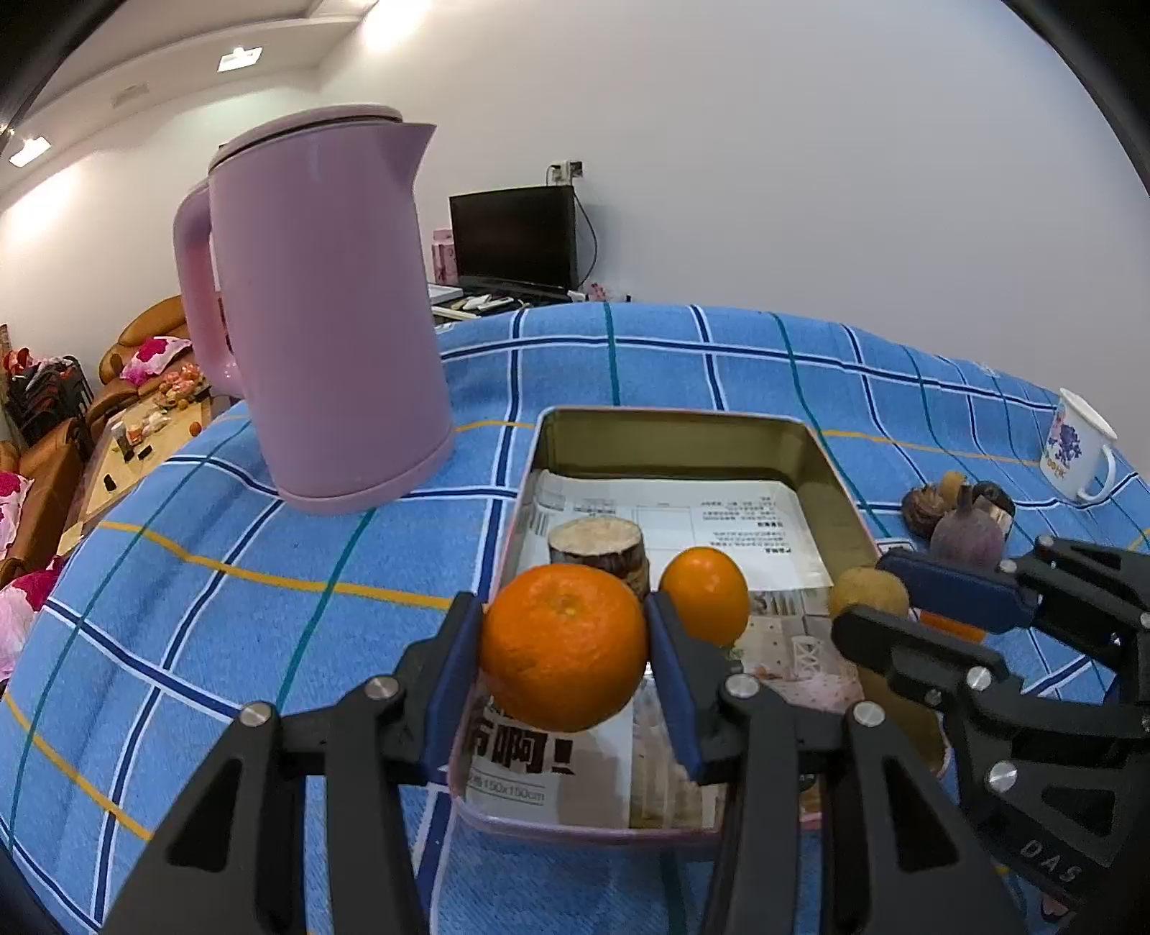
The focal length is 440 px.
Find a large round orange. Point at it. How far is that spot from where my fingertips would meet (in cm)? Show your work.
Where the fingertips would meet: at (562, 606), depth ≈ 13.1 cm
Large round orange: at (565, 631), depth ≈ 9.9 cm
Forward = object depth - fingertip depth = 9.9 - 13.1 = -3.2 cm
Right of the fingertips ≈ 0.1 cm
Down from the fingertips ≈ -0.2 cm
Total distance = sqrt(forward^2 + right^2 + down^2) = sqrt((-3.2)^2 + 0.1^2 + (-0.2)^2) = 3.2 cm
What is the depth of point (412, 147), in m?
0.17
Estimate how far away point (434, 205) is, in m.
2.04
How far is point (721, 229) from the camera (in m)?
1.19
